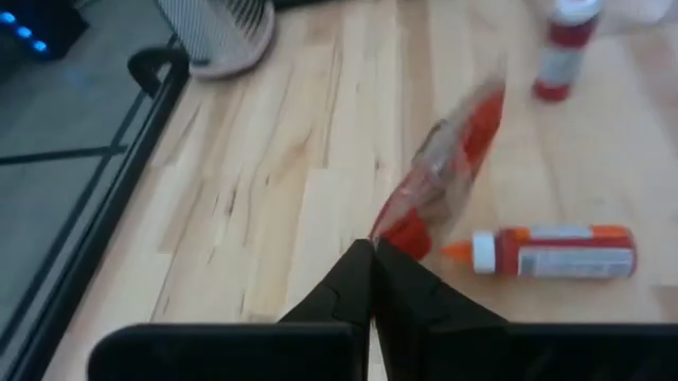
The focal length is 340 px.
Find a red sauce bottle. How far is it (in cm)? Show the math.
Pixel: (573, 21)
Edge pixels: (548, 41), (583, 54)
Apparent size = √((583 - 548)² + (54 - 41)²) = 37 px
Physical size ≈ 3.0 cm
Distance from the camera = focal length · physical size / apparent size = 340 · 3.0 / 37 = 27.6 cm
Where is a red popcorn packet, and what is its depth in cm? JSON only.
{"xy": [420, 212], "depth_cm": 11.7}
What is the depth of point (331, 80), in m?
0.427
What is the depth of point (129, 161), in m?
0.425
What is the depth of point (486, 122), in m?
0.125
